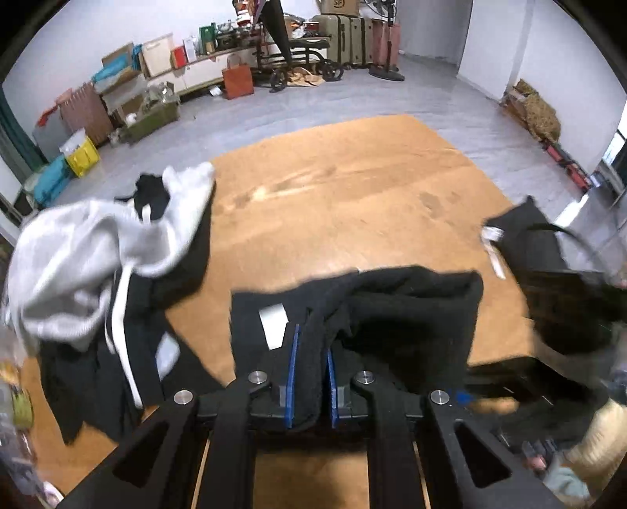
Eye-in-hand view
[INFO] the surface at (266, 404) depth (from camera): 66 mm
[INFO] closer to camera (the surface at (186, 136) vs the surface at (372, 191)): the surface at (372, 191)
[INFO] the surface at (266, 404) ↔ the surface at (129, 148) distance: 2015 mm
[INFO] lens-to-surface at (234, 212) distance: 336 mm
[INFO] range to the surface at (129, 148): 1251 mm
